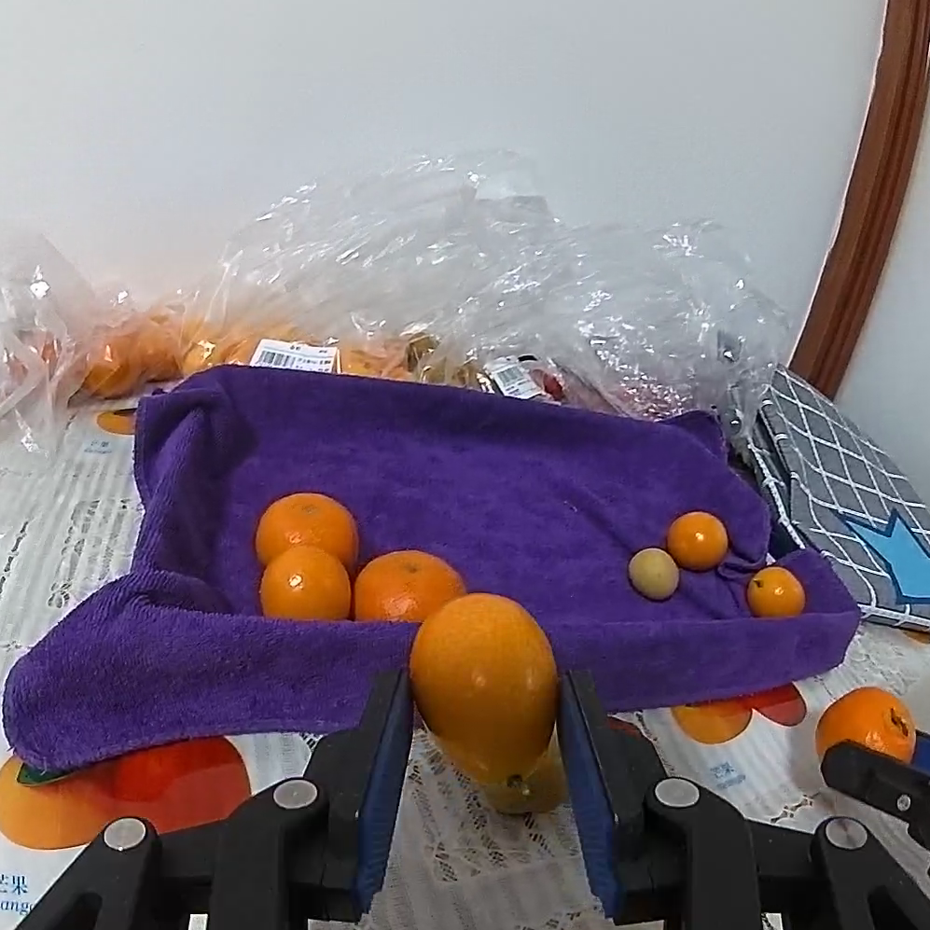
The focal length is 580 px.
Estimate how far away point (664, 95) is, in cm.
42.1
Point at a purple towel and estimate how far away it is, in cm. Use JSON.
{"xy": [541, 500], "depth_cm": 32.8}
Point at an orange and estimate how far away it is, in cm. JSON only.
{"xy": [484, 685], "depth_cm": 11.0}
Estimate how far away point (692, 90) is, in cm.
42.4
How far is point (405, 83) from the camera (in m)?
0.35
